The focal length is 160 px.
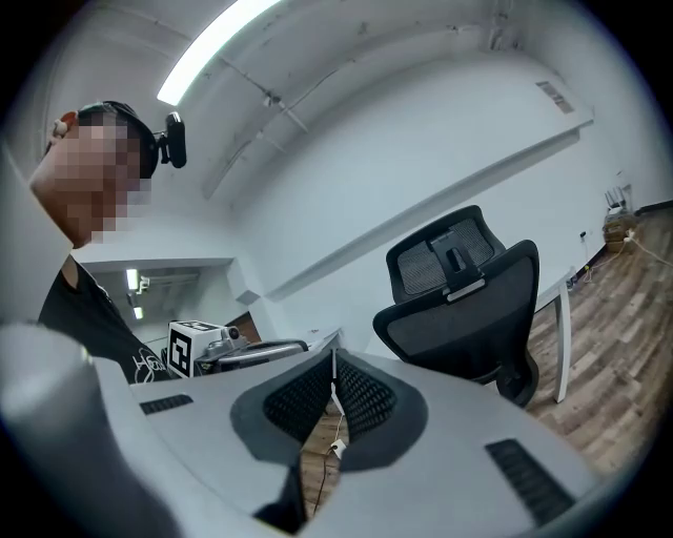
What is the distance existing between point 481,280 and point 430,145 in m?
1.488

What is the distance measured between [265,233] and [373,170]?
1.443 m

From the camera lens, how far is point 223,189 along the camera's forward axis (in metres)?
1.849

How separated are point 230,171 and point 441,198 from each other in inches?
96.05

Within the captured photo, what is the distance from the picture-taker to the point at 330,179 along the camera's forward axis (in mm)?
1496

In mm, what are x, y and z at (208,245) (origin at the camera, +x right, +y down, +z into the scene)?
(-1575, -306, 1665)

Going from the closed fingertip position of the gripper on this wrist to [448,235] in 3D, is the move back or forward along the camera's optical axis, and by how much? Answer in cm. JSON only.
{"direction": "forward", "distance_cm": 20.8}

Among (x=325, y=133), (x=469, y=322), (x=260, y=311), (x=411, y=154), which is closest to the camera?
(x=469, y=322)

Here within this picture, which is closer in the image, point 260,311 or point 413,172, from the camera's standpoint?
point 413,172

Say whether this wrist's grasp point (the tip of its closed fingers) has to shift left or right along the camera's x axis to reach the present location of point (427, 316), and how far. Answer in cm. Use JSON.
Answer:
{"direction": "right", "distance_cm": 24.3}

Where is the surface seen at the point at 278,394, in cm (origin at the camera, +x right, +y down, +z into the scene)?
(-2.6, 5.8, 6.0)

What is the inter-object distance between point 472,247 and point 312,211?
151.5 cm

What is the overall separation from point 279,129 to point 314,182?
0.828m

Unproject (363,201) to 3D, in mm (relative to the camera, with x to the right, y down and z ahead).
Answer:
(263, -637, 1388)

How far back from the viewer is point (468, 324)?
33.4cm

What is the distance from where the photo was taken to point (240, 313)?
88.54 inches

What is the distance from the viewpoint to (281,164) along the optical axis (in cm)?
173.3

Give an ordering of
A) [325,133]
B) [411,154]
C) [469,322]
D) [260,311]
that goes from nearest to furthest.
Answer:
[469,322], [411,154], [325,133], [260,311]

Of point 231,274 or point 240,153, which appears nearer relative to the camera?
point 240,153

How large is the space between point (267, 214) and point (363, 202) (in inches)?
47.53

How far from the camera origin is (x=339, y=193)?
1475mm

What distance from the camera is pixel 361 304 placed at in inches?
61.62

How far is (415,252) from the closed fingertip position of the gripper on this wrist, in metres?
0.367

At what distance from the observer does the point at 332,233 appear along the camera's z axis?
153.2 centimetres

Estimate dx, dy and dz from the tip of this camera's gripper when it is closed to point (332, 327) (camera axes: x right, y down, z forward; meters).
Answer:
(-0.017, 0.586, 1.592)

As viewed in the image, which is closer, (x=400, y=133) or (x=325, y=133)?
(x=400, y=133)

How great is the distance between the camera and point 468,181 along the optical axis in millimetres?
1020
